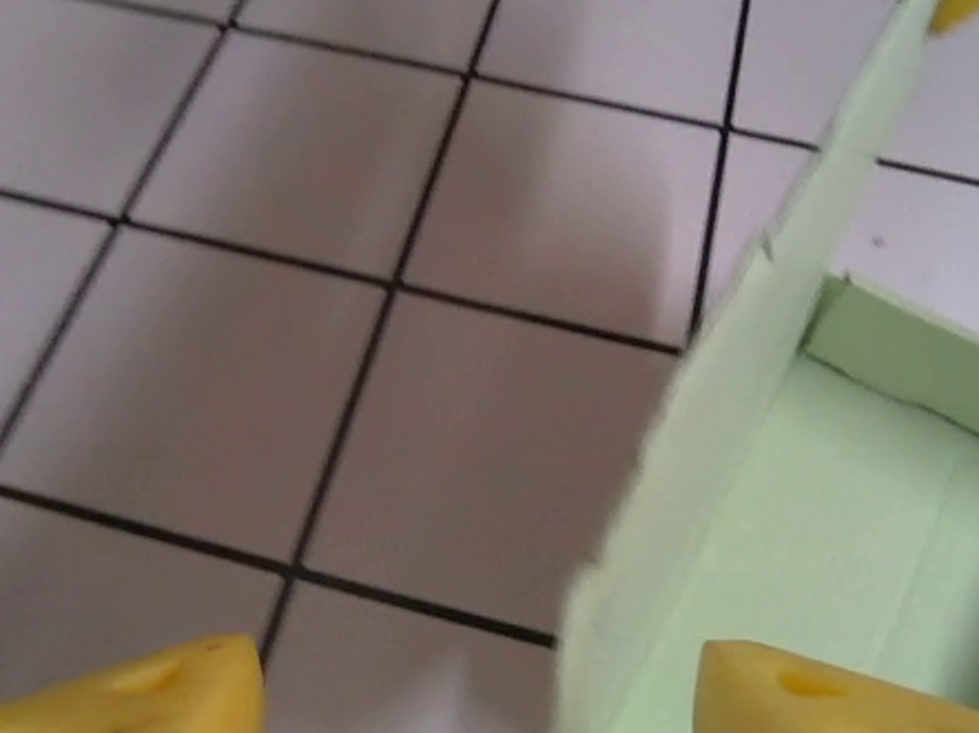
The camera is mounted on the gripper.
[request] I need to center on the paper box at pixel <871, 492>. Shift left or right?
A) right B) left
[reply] A
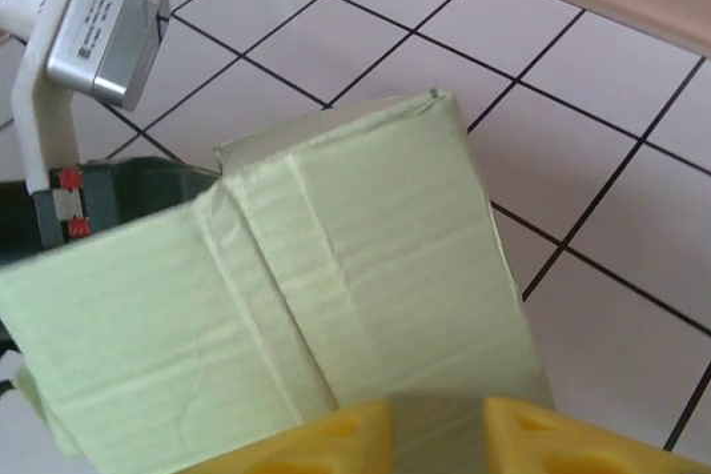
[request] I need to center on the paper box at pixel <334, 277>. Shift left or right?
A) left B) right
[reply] A
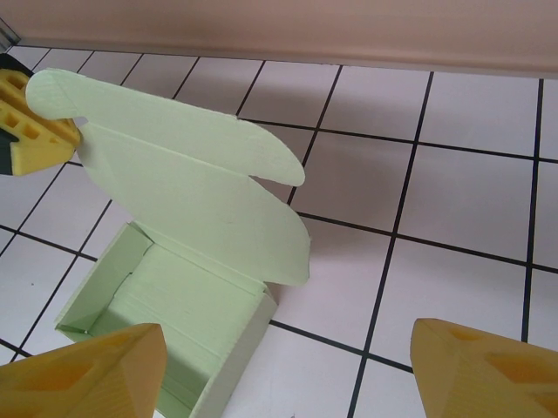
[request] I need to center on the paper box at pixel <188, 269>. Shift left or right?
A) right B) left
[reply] B
